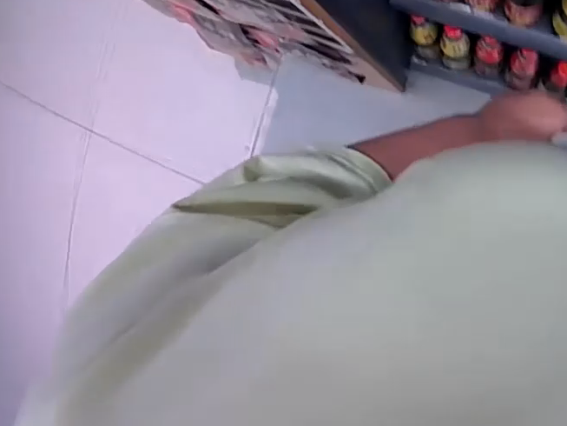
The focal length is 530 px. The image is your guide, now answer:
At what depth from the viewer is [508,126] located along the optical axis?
434 millimetres

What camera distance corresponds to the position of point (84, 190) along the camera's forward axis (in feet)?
6.282

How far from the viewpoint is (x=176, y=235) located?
0.271m

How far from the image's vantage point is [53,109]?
1912 millimetres

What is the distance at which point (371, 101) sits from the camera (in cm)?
148.9

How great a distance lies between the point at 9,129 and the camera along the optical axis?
1987 mm

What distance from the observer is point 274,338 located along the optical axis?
0.566 ft
